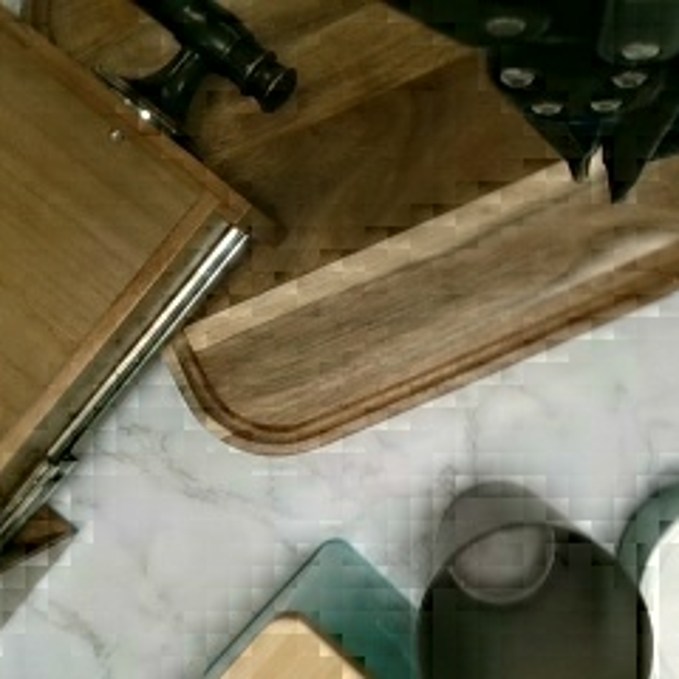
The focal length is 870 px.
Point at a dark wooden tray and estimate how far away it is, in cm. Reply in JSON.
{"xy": [502, 298], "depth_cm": 48.3}
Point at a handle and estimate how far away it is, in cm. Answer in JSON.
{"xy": [216, 49], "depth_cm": 40.8}
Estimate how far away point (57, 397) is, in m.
0.376
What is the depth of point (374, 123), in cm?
48.2
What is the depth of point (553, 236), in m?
0.484
